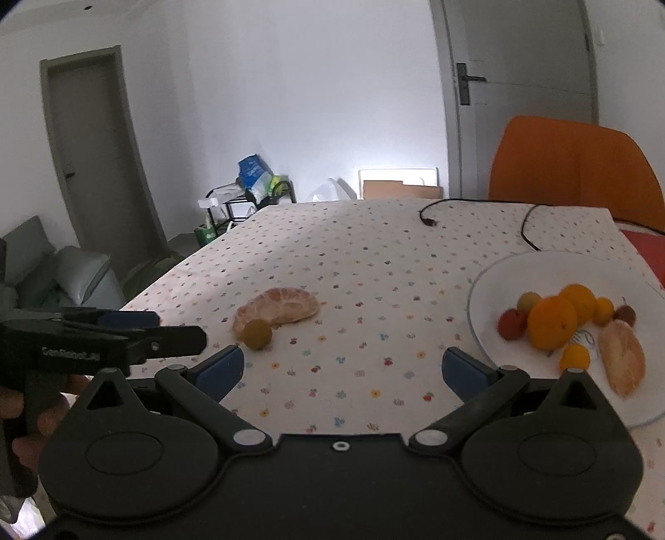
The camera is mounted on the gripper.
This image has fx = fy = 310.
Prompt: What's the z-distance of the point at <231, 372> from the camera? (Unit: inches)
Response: Roughly 4.4 in

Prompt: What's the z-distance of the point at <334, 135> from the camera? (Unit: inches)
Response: Roughly 68.0 in

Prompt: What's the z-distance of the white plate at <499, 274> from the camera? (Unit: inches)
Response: Roughly 10.0 in

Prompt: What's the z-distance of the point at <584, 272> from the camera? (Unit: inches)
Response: Roughly 9.4 in

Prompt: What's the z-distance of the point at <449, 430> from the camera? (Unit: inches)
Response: Roughly 2.3 in

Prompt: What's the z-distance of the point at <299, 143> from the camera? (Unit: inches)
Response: Roughly 72.0 in

